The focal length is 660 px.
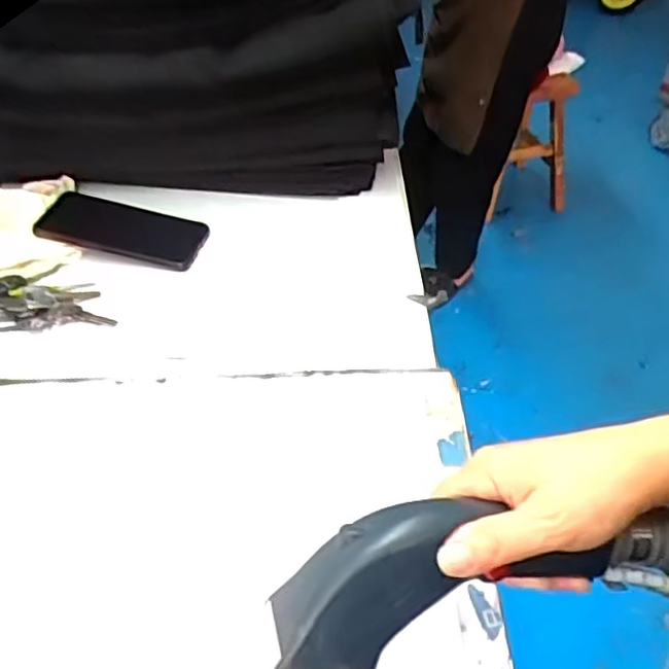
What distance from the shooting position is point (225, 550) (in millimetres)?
564

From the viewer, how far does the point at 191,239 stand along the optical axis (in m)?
0.69

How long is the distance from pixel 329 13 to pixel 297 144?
0.14 meters

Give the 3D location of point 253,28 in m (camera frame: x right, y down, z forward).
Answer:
(-0.073, -0.276, 0.594)

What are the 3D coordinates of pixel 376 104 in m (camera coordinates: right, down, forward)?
(0.043, -0.240, 0.685)

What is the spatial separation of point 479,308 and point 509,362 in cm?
24.0

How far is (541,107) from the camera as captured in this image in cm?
208.0

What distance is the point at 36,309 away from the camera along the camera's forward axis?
610mm

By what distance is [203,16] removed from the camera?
0.59 metres

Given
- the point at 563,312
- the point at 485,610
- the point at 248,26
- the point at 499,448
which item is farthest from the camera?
the point at 563,312

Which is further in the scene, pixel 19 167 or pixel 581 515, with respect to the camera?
pixel 19 167

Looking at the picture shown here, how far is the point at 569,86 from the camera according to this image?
218.9cm

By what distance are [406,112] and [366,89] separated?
1.10 metres

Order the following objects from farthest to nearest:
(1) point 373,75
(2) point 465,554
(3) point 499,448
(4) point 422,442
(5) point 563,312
(5) point 563,312, (1) point 373,75, (4) point 422,442, (3) point 499,448, (2) point 465,554

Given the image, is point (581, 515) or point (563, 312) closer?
point (581, 515)

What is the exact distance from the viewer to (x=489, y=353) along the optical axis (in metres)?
1.81

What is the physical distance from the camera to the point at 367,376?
1.807ft

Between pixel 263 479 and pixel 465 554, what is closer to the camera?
pixel 465 554

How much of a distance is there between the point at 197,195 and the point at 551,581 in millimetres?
578

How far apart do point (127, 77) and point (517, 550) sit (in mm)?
556

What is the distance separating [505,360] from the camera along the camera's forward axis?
1.82m

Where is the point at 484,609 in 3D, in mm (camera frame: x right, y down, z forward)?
(93, 171, 408)

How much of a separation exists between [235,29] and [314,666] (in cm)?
52.1
